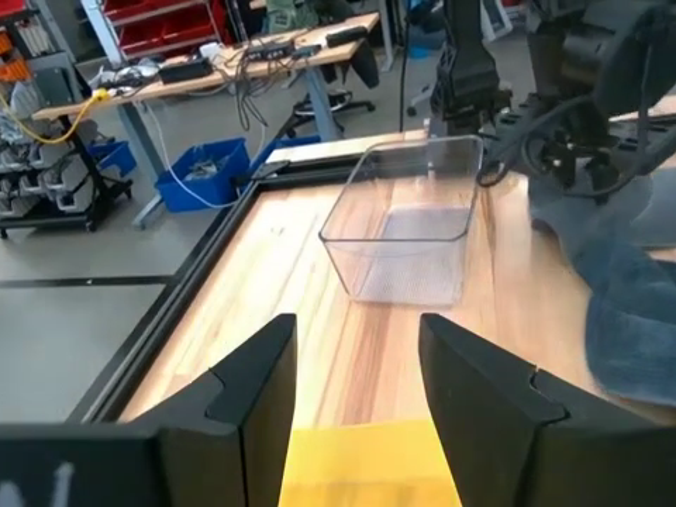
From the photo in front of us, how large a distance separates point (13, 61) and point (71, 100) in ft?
1.42

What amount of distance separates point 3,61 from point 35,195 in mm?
947

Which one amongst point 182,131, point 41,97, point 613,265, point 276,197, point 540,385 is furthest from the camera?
point 182,131

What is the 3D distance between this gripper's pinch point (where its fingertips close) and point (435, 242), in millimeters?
362

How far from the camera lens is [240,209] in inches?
30.93

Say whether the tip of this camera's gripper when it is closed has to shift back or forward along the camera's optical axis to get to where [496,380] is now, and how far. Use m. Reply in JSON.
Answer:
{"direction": "back", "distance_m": 0.038}

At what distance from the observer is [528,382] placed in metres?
0.07

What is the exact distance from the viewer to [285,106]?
13.355 feet

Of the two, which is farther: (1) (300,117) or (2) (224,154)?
(1) (300,117)

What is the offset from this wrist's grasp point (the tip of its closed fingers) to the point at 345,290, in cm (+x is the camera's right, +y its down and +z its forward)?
(0.3, 2.4, 43.2)

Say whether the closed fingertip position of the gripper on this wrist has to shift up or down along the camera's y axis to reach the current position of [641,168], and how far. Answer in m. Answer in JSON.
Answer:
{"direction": "up", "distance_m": 0.094}

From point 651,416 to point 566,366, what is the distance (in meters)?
0.07

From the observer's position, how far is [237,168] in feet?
10.40

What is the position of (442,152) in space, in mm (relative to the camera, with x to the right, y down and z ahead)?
(144, -139, 635)

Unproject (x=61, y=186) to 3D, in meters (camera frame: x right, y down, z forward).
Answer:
(-1.840, -0.444, 2.936)

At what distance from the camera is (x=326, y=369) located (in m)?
0.47

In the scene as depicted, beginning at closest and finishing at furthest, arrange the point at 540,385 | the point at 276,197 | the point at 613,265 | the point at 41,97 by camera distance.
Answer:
the point at 540,385 → the point at 613,265 → the point at 276,197 → the point at 41,97

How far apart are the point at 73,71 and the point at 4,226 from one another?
4.985 feet

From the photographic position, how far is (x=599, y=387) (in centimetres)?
39.2

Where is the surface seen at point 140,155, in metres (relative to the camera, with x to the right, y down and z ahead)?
(-1.397, -0.689, 3.150)

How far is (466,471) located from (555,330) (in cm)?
41.5

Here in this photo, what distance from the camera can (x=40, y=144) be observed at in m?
2.76

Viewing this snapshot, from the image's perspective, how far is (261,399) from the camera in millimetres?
68

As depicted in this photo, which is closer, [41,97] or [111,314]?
[111,314]

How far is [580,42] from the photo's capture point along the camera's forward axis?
1.189 ft

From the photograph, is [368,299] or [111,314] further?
[111,314]

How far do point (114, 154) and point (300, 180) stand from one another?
3.19m
